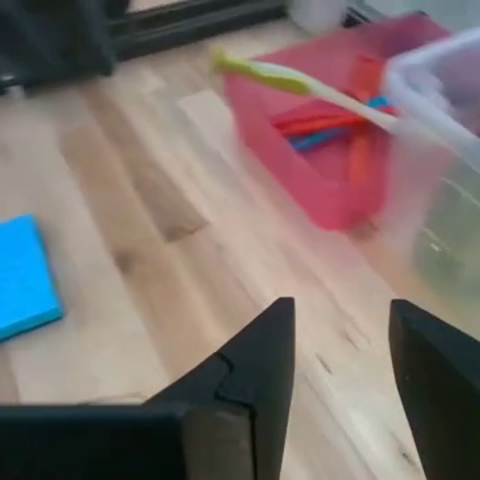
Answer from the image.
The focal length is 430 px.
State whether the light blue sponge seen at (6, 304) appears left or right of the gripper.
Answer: left
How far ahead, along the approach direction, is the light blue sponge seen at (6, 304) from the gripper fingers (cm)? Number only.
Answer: 17.1
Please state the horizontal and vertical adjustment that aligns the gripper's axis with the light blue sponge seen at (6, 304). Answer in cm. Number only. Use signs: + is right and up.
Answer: (-21.9, -9.0)
